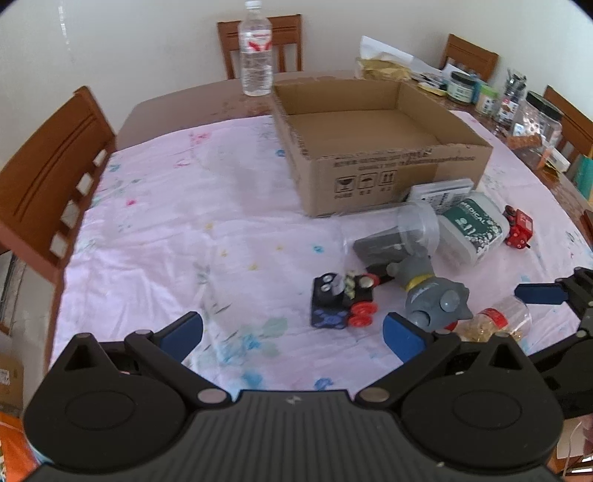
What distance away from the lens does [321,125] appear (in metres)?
0.411

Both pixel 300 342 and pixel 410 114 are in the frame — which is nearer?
pixel 300 342

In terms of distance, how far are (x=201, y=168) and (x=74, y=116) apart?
1.179 feet

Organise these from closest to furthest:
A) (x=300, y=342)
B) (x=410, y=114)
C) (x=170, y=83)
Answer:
(x=300, y=342) → (x=410, y=114) → (x=170, y=83)

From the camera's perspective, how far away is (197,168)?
35.9 centimetres

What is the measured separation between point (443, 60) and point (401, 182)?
1.570m

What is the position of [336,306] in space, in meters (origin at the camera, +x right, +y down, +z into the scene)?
(0.031, 0.041, 0.193)

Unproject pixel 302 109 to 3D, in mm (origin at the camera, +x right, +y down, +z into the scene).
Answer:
(17, -240, 433)

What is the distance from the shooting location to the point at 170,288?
241 millimetres

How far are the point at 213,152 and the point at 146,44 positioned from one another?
1097mm

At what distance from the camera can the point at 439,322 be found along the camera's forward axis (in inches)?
7.05

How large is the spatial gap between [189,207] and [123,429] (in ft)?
0.971

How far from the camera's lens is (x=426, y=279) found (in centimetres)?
19.5

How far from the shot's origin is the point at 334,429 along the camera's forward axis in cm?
4.8

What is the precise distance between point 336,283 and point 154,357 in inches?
5.56

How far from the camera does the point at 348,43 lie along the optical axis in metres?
1.135

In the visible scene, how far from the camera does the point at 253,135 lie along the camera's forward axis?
410mm

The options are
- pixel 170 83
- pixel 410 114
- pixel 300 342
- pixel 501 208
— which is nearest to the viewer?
pixel 300 342

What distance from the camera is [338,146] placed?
369mm

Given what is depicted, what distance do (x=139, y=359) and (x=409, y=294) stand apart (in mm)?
178

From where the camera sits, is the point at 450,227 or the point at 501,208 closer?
the point at 450,227

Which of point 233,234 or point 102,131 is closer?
point 233,234

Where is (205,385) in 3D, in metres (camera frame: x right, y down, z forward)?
(-0.023, 0.036, 0.064)
